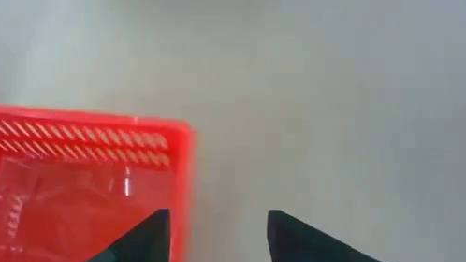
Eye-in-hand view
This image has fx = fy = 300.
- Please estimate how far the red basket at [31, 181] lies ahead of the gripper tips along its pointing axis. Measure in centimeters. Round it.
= 12
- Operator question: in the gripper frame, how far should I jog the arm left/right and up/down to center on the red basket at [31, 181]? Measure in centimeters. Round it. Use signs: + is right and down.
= (-14, 3)
